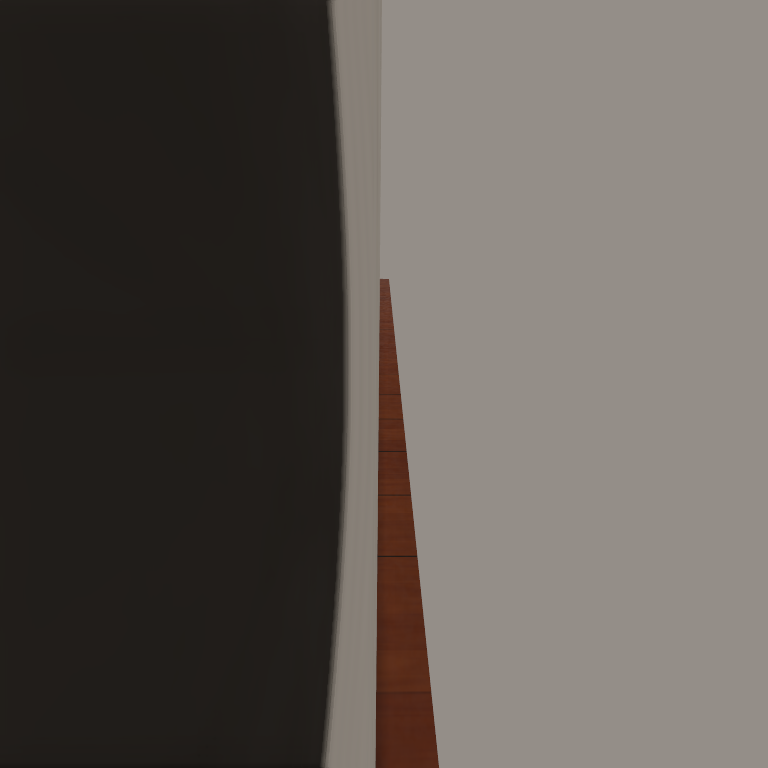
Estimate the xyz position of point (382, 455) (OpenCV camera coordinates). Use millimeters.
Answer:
(-11, 544, 2215)

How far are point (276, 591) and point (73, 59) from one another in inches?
11.84

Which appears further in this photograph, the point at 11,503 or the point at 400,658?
the point at 400,658

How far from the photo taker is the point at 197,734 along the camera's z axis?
13.4 cm

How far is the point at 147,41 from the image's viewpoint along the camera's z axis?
0.335ft

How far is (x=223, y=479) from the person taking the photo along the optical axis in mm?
154

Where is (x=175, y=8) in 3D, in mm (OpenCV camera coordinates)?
(-83, -149, 116)

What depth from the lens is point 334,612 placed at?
1.832 feet

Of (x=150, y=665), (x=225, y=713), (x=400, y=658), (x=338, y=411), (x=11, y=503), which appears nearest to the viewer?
(x=11, y=503)

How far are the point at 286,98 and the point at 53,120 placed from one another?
0.26 m

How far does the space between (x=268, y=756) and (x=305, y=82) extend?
61.7 cm

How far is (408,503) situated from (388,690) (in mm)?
855

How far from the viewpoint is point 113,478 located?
0.09m

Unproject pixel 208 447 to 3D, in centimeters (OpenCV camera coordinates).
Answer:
(-8.5, 3.1, 14.0)

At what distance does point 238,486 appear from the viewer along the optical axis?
0.561ft

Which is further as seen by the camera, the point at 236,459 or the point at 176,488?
the point at 236,459

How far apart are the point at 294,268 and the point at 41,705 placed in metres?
0.28

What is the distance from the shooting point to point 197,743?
5.26 inches

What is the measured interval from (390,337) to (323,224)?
12.107 ft

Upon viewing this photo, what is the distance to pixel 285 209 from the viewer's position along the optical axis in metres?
0.25

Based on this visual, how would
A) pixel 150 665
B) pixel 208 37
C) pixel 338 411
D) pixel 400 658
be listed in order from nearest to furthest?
pixel 150 665, pixel 208 37, pixel 338 411, pixel 400 658

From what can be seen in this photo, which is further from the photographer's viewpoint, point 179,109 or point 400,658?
point 400,658

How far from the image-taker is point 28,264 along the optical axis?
0.07 metres
